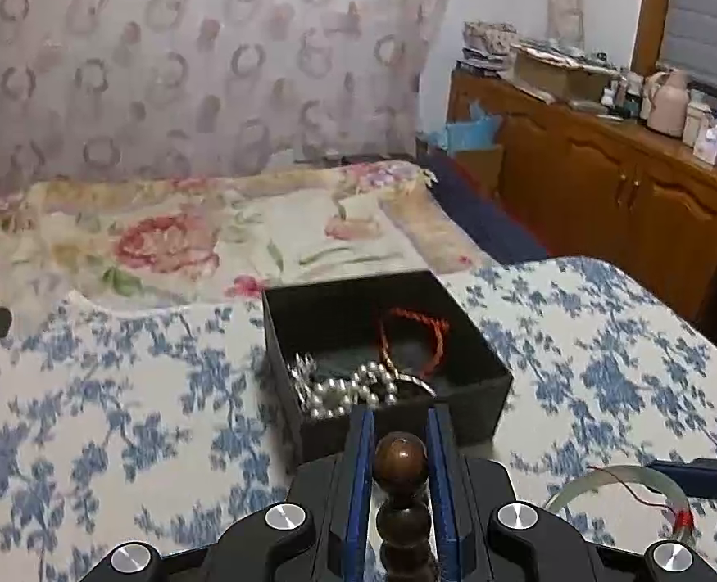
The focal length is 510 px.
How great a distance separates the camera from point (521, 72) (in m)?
1.82

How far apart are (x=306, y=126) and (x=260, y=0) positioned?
1.978 ft

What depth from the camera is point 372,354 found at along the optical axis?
380mm

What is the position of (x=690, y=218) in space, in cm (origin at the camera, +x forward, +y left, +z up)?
(122.3, -95.6, 21.6)

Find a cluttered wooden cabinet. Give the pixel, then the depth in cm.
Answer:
(647,195), 135.7 cm

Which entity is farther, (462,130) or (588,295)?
(462,130)

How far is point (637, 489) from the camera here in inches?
10.79

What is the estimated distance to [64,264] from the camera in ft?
3.18

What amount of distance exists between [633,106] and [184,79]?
1785 mm

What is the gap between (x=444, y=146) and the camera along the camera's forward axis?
6.412 ft

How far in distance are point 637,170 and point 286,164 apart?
1.46 metres

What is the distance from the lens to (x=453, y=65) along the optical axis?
7.298ft

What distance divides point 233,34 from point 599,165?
4.879 ft

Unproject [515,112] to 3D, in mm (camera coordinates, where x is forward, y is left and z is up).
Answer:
(1881, -626, 727)

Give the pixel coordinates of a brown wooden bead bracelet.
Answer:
(406, 556)

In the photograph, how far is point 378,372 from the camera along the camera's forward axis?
1.095ft

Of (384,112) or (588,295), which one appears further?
(384,112)

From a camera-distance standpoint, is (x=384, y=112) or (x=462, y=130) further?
(x=384, y=112)

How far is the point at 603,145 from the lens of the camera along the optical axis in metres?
1.50

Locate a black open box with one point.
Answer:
(401,421)
